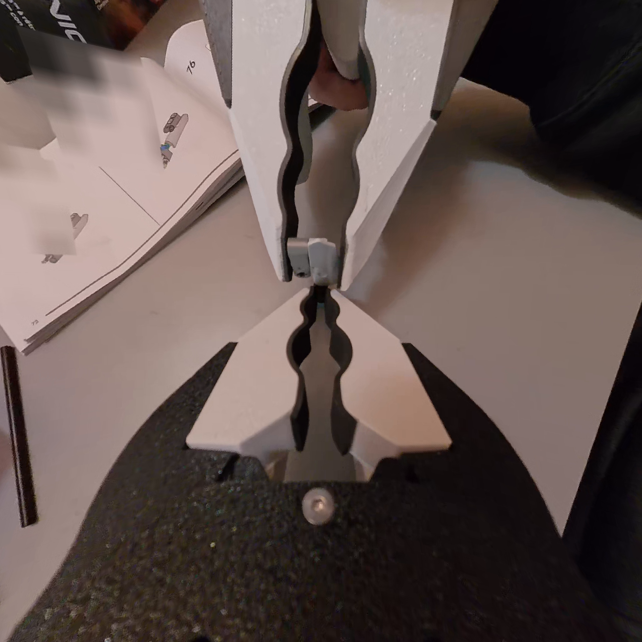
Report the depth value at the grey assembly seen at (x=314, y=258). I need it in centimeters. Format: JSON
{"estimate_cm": 10.8}
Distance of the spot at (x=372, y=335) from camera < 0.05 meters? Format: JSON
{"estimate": false}
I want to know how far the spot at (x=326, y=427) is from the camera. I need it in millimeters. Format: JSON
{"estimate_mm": 142}
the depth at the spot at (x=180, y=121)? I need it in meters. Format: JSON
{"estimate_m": 0.182}
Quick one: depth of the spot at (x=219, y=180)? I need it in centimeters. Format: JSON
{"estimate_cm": 17.2}
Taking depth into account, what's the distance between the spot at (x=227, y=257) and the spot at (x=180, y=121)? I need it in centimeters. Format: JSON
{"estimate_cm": 10.2}
